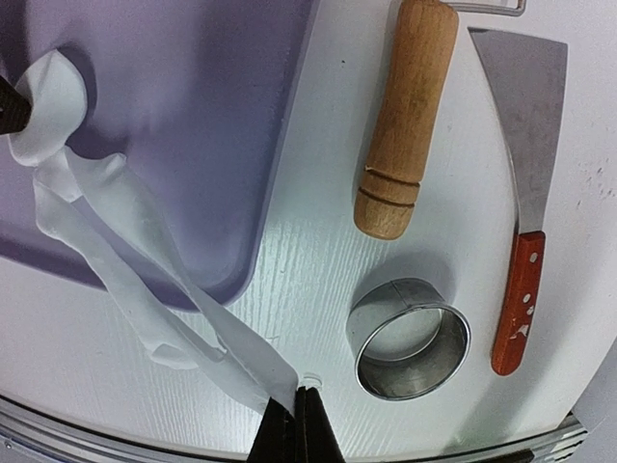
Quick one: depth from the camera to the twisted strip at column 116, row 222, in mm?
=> 133
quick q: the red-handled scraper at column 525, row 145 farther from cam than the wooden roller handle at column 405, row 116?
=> Yes.
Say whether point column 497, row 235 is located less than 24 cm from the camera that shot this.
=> Yes.
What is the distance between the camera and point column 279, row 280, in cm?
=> 18.6
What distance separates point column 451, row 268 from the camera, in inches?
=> 7.5
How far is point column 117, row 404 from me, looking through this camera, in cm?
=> 21.7
